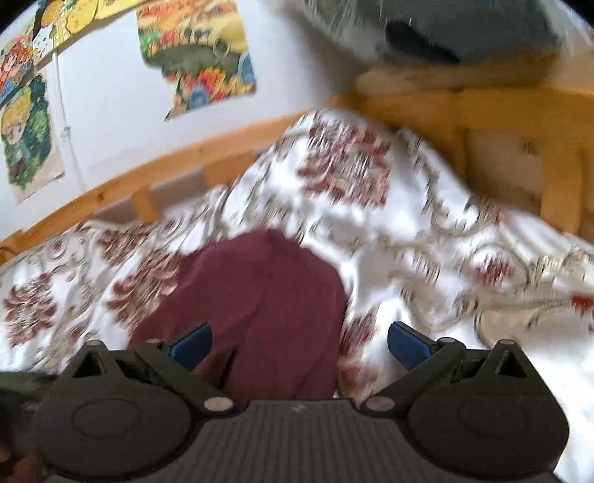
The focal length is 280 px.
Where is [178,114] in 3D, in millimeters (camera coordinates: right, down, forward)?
(-297, -347, 553)

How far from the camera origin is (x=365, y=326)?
190mm

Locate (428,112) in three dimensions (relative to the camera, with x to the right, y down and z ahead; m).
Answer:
(0.183, -0.211, 0.328)

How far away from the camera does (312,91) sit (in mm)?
590

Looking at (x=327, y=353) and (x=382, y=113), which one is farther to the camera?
(x=382, y=113)

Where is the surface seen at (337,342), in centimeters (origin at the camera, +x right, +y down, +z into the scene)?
(2.6, 6.1, 19.5)

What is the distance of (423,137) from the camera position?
0.364 meters

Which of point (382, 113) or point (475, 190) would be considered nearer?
point (475, 190)

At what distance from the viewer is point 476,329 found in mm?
129

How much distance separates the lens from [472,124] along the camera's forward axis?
0.257m

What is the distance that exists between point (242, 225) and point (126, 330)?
0.239 m

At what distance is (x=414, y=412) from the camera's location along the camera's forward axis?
52mm

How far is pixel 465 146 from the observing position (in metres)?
0.307

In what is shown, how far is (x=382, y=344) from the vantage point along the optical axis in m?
0.173

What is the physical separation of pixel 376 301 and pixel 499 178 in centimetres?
24.4

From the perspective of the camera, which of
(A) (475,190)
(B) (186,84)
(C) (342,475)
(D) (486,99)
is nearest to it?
(C) (342,475)

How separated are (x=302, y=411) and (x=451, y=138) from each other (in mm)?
378

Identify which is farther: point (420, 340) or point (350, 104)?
point (350, 104)

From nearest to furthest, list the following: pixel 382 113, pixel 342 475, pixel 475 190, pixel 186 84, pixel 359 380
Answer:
pixel 342 475, pixel 359 380, pixel 475 190, pixel 382 113, pixel 186 84

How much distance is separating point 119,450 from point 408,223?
33.2cm

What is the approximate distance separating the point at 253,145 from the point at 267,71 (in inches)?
8.01

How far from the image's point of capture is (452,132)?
30.0 centimetres

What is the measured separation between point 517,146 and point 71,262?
0.820 meters
